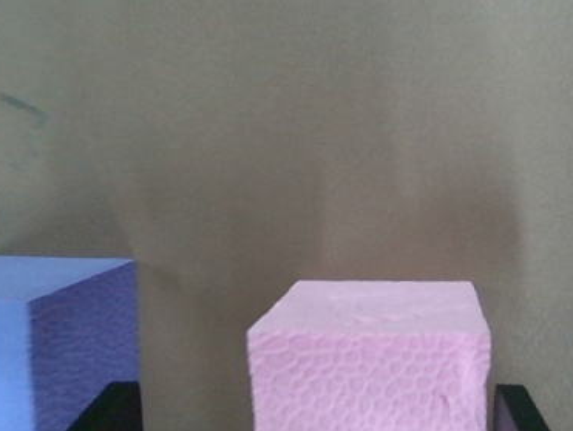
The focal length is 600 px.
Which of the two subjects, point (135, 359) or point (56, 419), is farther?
point (135, 359)

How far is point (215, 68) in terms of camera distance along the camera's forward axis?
0.21 metres

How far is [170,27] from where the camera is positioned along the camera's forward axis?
21.1cm

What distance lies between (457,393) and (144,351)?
12.7cm

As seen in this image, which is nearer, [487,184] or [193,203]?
[487,184]

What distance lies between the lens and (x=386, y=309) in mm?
162

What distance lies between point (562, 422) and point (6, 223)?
20.9cm

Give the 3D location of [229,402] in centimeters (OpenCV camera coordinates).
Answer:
(-2.0, 6.7, 22.0)

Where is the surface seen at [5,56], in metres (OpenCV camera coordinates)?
(-0.100, -0.058, 0.225)

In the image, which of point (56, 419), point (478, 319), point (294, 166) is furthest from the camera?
point (294, 166)

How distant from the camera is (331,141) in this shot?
0.663 feet

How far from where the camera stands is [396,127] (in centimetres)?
19.7

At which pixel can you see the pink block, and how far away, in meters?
(369, 419), 0.142 meters

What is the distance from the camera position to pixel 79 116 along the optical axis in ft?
0.73

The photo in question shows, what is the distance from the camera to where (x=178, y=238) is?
218 mm

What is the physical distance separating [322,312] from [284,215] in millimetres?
55

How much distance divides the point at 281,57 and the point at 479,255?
94mm

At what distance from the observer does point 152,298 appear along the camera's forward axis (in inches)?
8.76
